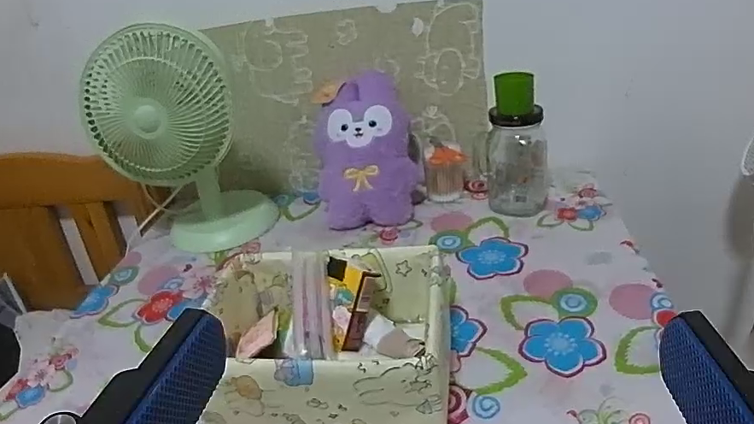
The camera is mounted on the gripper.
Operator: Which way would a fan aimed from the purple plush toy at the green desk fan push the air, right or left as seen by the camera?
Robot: left
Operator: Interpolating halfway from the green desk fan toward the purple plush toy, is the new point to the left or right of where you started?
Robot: right
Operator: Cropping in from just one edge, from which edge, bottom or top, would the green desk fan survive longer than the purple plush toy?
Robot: bottom
